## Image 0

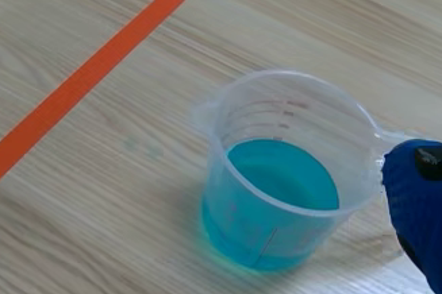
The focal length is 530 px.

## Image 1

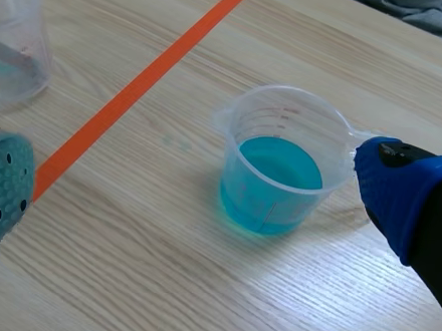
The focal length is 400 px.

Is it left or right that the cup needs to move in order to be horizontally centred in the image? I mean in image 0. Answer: left
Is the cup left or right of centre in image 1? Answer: right
